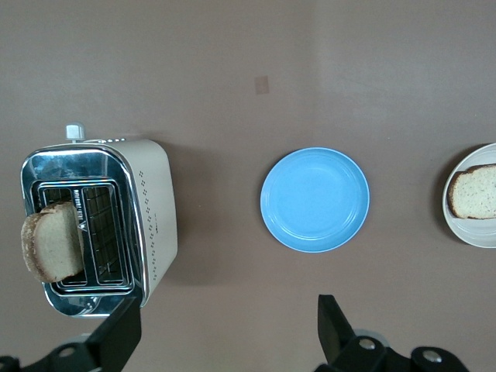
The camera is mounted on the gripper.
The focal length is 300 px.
Straight-line distance, gripper fingertips to the toaster? I need it in m. Round it.
0.28 m.
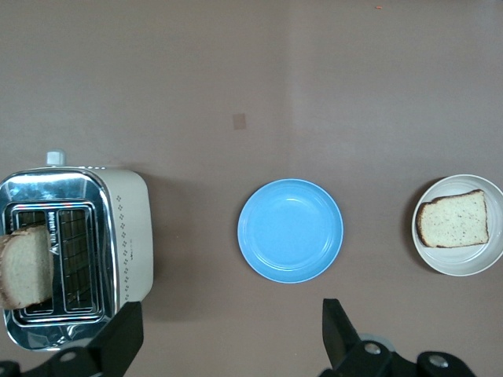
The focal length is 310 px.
Straight-line distance, gripper fingertips to the toaster? I need it in m. Round it.
0.31 m.
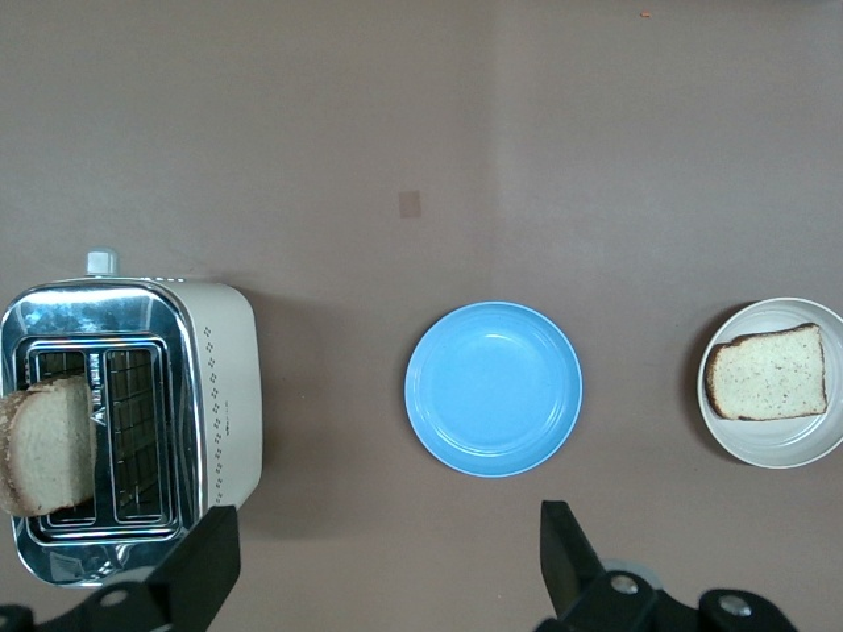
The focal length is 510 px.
Straight-line distance, gripper fingertips to the toaster? I need it in m. Round it.
0.31 m.
